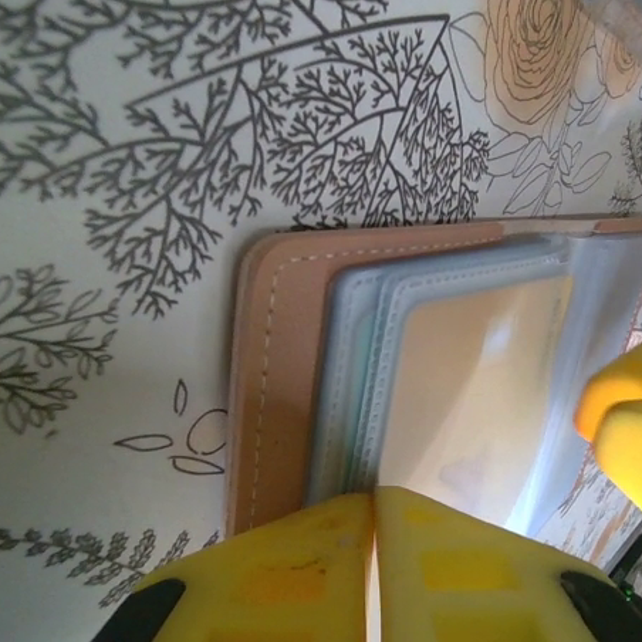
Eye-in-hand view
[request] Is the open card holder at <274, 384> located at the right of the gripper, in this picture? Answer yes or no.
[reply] No.
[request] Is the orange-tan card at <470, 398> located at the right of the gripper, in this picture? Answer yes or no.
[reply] Yes.
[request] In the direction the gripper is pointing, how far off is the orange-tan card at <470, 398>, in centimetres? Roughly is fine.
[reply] 3 cm.
